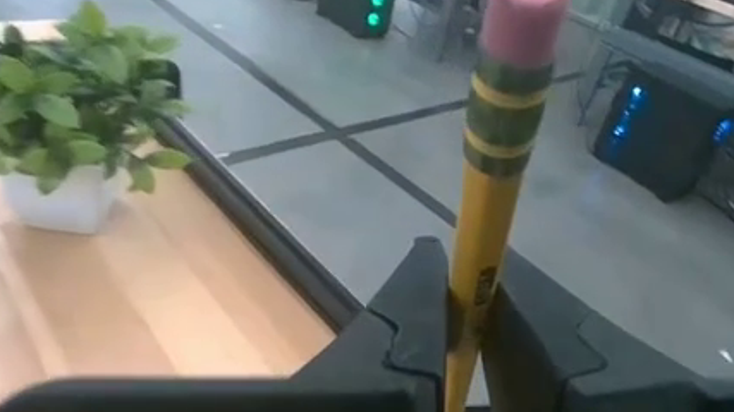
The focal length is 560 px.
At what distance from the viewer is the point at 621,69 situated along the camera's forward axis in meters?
2.816

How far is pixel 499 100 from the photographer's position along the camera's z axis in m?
0.059

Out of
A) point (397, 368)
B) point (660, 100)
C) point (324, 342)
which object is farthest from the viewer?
point (660, 100)

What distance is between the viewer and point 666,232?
88.83 inches

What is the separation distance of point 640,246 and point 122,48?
2.182 meters

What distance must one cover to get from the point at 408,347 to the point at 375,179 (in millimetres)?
2103

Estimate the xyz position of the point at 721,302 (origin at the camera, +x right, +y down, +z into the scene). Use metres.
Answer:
(1.278, 0.352, 1.934)

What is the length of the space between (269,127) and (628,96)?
1.672 meters

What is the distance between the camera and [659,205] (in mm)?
2441

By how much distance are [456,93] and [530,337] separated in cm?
304.6

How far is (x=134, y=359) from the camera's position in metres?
0.350

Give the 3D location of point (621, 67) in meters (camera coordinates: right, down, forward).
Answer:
(1.341, -0.729, 2.810)

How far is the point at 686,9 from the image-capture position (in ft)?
8.772

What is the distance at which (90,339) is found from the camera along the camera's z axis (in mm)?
355

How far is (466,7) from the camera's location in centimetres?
343.6

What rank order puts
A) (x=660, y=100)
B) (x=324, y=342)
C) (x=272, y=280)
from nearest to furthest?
(x=324, y=342), (x=272, y=280), (x=660, y=100)

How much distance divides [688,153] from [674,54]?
1.669 ft

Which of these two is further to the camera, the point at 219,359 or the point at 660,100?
the point at 660,100

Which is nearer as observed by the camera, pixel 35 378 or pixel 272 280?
pixel 35 378

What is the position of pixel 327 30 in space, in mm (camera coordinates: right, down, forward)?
(-241, -1092, 3420)

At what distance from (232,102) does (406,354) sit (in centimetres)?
250.0

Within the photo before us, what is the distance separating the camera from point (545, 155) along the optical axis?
2.624m
